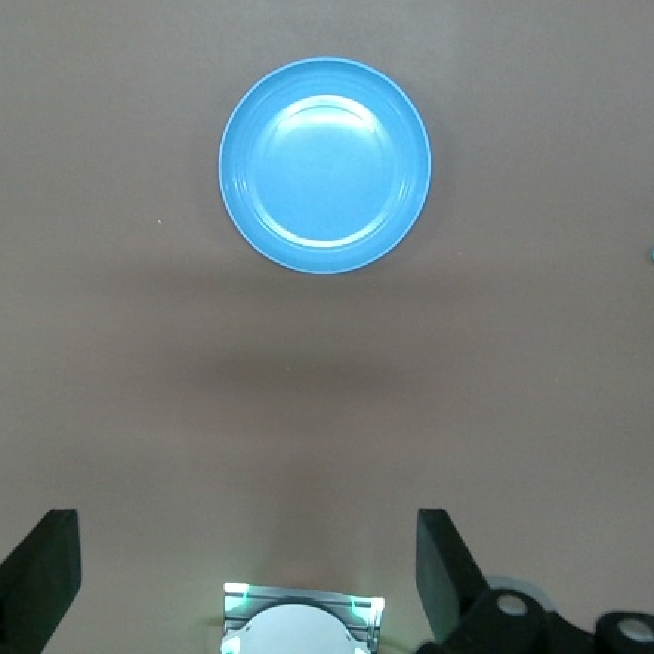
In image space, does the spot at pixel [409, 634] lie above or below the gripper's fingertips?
below
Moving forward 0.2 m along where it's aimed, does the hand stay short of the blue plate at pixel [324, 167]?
yep
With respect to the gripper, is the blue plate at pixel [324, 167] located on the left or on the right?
right
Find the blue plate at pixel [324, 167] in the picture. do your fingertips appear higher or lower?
lower
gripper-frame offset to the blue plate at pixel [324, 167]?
right by 0.047 m, up by 0.160 m and forward by 0.403 m
